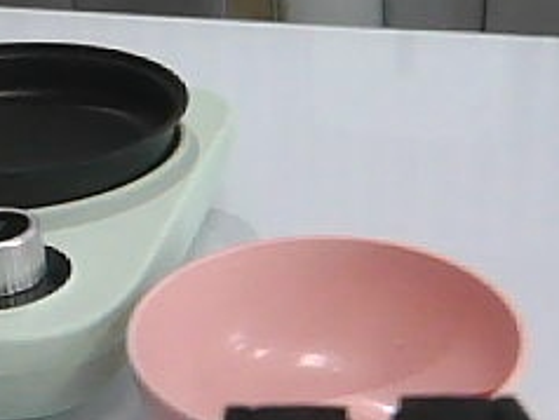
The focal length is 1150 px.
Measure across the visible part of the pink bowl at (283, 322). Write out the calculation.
Actual size ≈ 12.9 cm
Opposite edges: (130, 359), (522, 344)
Size in pixels = √((522 − 130)² + (359 − 344)²) = 392 px
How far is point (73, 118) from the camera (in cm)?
56.3
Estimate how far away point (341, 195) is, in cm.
62.3
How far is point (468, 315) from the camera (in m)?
0.422
